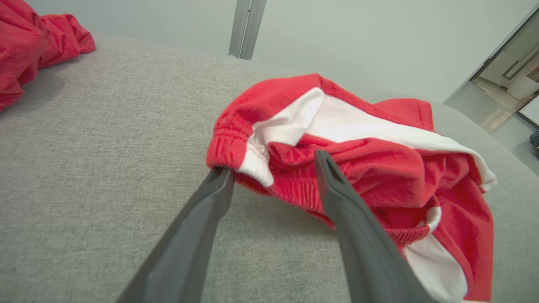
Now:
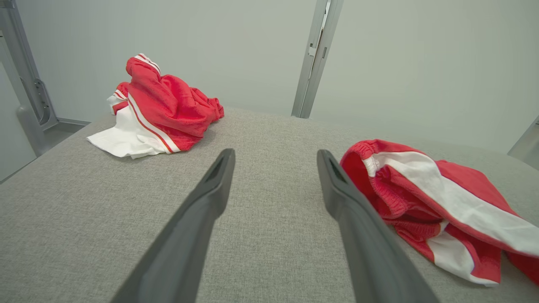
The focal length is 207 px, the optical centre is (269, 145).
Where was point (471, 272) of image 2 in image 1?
[464, 298]
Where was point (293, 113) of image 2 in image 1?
[231, 53]
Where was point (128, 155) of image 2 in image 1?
out of view
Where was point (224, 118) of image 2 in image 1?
[94, 53]
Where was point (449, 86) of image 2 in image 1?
[406, 29]
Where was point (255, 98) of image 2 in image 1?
[176, 28]
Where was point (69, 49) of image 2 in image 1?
out of view
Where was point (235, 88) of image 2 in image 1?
[144, 11]
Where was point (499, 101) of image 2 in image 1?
[446, 50]
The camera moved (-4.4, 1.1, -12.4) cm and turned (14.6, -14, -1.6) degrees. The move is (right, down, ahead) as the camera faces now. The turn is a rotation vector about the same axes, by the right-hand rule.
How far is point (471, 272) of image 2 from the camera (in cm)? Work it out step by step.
In image 1: (464, 298)
Lens distortion: too large to triangulate
Depth by eye ≈ 19.2 cm
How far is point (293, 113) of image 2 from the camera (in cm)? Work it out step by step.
In image 1: (231, 53)
Lens distortion: small
Without the rotation = (231, 53) rotated by (-14.6, 14, 1.6) degrees = (285, 112)
Disparity in x = 285 − 293 = -8 px, too small to triangulate
Depth by eye ≈ 80.7 cm
